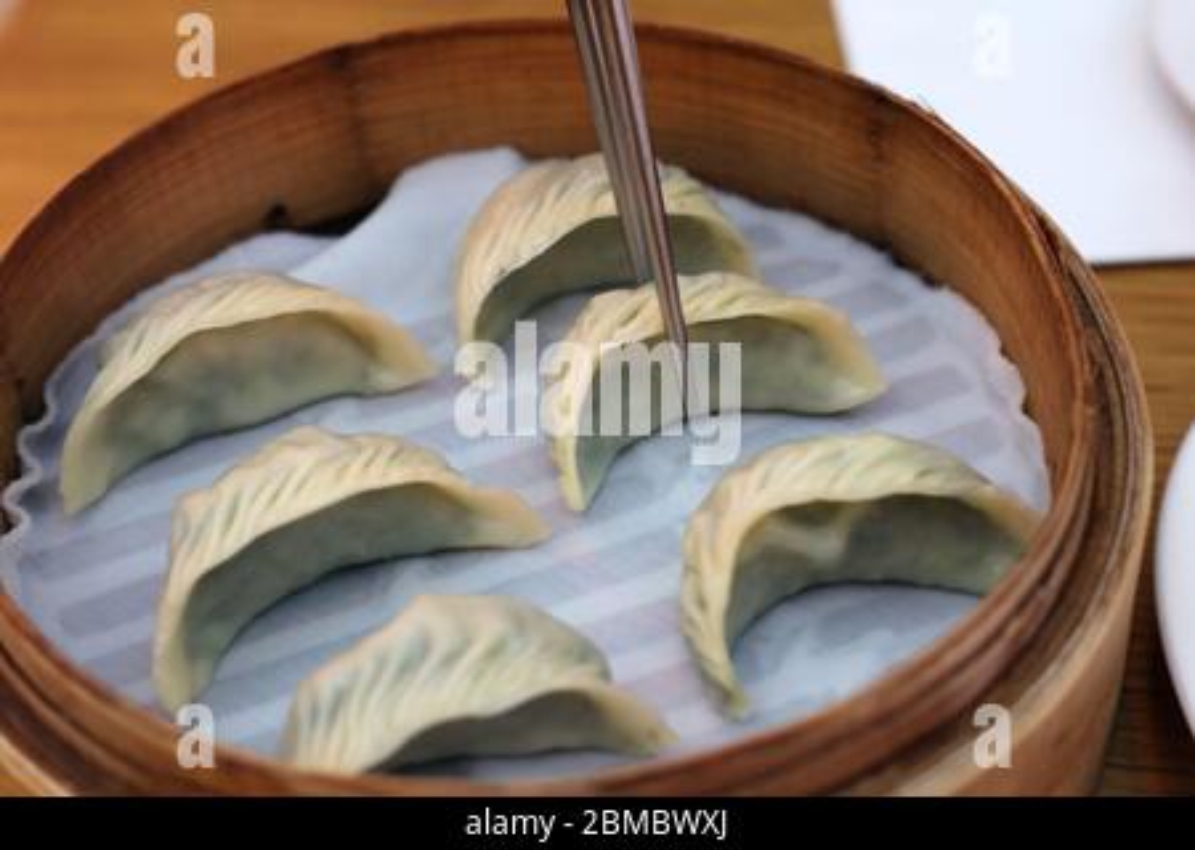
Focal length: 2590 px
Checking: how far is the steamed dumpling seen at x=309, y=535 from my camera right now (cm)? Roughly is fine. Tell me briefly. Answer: Measured from the camera, the steamed dumpling seen at x=309, y=535 is 52 cm away.
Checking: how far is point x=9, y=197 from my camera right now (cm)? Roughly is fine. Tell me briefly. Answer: Measured from the camera, point x=9, y=197 is 66 cm away.
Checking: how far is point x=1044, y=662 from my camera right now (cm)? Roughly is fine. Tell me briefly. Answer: Measured from the camera, point x=1044, y=662 is 46 cm away.
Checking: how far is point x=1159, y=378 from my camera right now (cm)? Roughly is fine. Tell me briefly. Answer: Measured from the camera, point x=1159, y=378 is 58 cm away.
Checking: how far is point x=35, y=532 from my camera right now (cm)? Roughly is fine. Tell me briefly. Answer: Measured from the camera, point x=35, y=532 is 54 cm away.
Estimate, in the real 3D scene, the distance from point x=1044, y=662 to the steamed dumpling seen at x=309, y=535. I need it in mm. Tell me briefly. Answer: Measured in 3D, the distance from point x=1044, y=662 to the steamed dumpling seen at x=309, y=535 is 153 mm.
